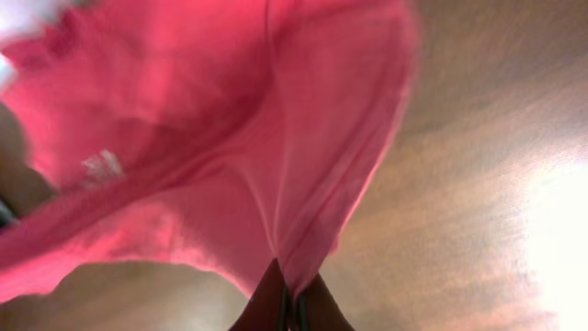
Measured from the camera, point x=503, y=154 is 313 millimetres away.
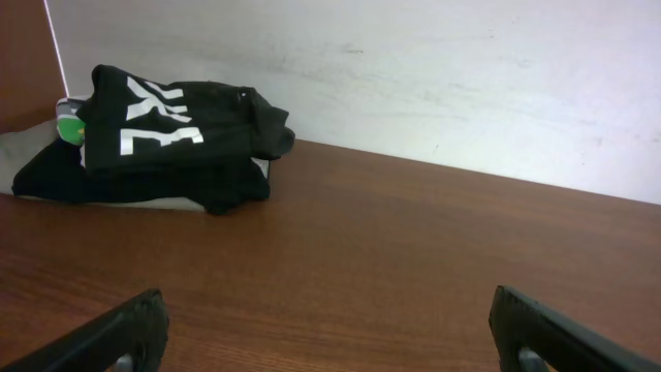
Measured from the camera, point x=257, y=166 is 432 millimetres away.
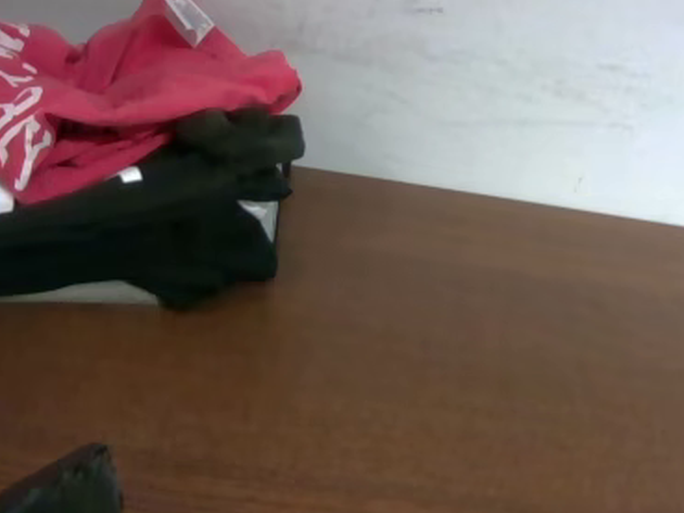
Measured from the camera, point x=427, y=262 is 488 millimetres away.
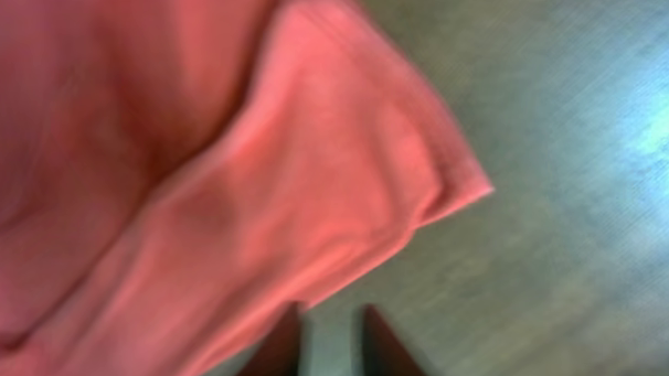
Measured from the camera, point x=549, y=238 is 210 millimetres away.
